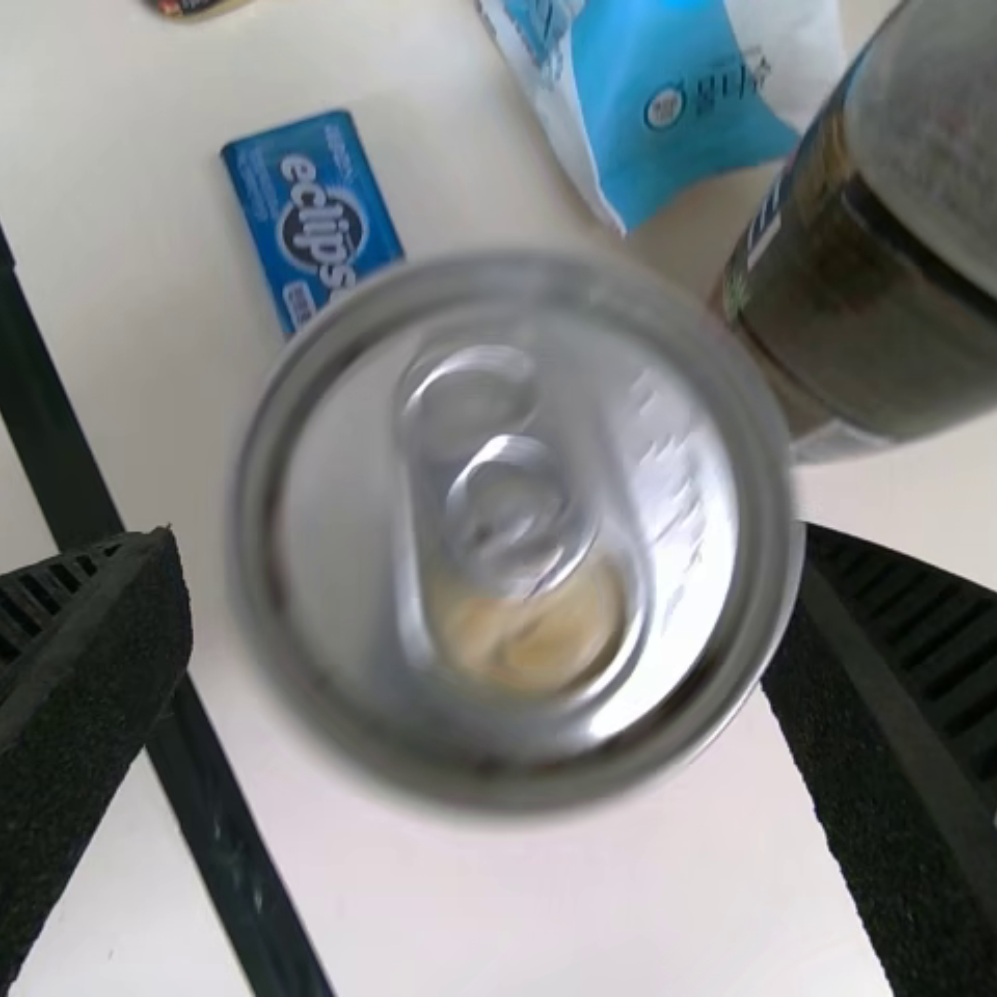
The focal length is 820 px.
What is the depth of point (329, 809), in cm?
21.7
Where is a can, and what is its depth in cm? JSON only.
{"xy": [516, 530], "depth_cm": 9.5}
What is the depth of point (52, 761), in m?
0.08
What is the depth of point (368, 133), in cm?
25.1
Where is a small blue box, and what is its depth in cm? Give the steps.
Location: (318, 217)
Edges: (255, 240), (380, 195)
Size in pixels = √((380 − 255)² + (240 − 195)²) = 133 px
Actual size ≈ 3.7 cm
Depth = focal length × actual size / size in pixels = 820 × 3.7 / 133 = 22.8 cm
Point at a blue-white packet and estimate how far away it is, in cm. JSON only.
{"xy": [655, 94], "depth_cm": 21.1}
